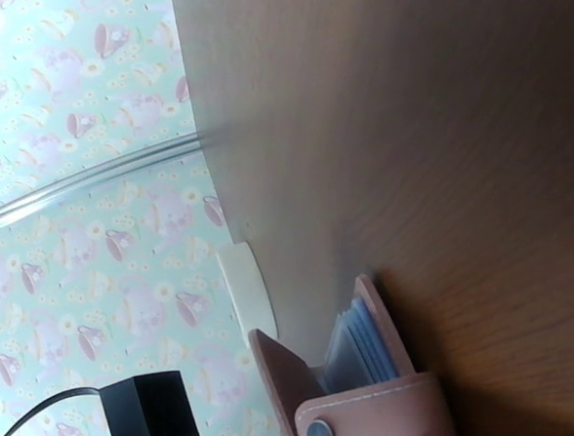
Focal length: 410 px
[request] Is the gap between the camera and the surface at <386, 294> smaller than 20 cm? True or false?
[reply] true
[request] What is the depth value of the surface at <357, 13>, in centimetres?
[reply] 9.3 cm
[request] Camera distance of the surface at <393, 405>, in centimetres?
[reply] 9.2 cm
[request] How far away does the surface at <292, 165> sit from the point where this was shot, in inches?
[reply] 7.9 in
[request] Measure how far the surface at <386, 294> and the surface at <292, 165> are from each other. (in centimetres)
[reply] 9.1 cm
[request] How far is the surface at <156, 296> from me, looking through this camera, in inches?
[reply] 26.4 in
